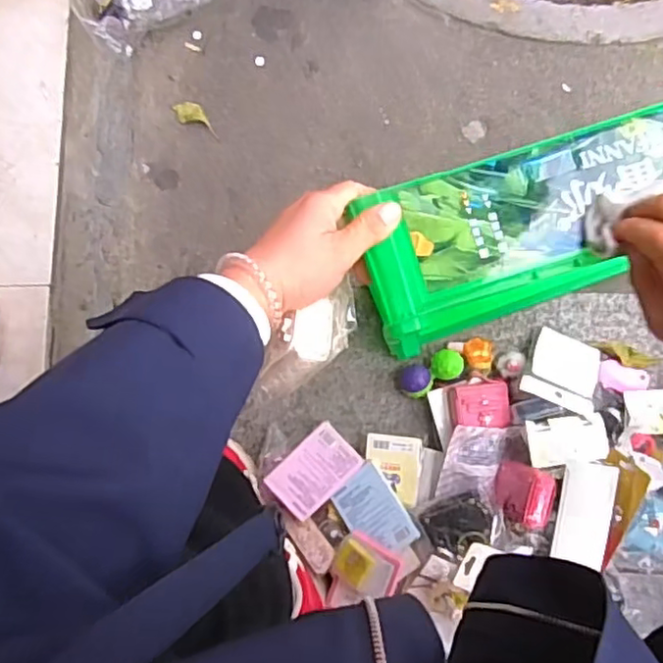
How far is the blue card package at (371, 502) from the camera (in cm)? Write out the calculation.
Opposite edges: (351, 475), (405, 553)
Real size ≈ 9.8 cm
Size in the image = sqrt((405 - 351)^2 + (553 - 475)^2) = 95 px
Focal length ≈ 630 px
Distance from the camera = focal length * real size / size in the image = 630 * 9.8 / 95 = 65.0 cm
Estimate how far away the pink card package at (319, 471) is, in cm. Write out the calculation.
Opposite edges: (280, 505), (346, 440)
Real size ≈ 9.7 cm
Size in the image = sqrt((346 - 280)^2 + (505 - 440)^2) = 93 px
Distance from the camera = focal length * real size / size in the image = 630 * 9.7 / 93 = 65.7 cm
